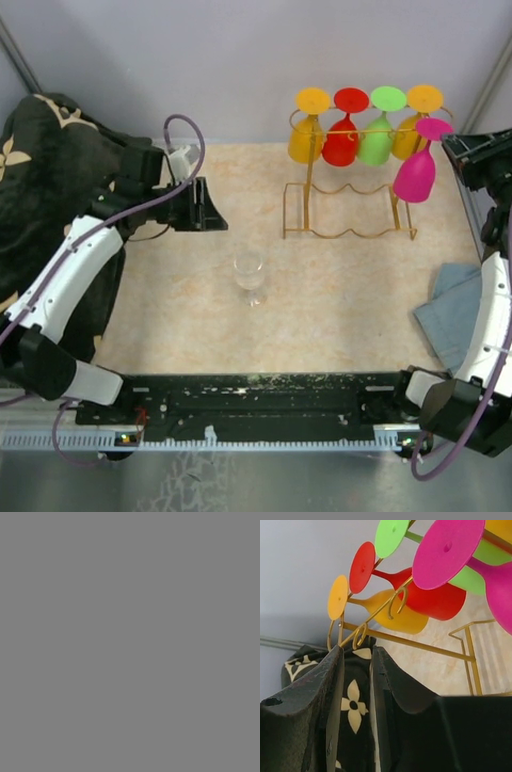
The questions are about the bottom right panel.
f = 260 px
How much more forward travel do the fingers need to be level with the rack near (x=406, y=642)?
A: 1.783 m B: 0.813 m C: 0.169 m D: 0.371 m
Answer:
C
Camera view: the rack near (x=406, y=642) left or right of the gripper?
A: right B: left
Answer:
A
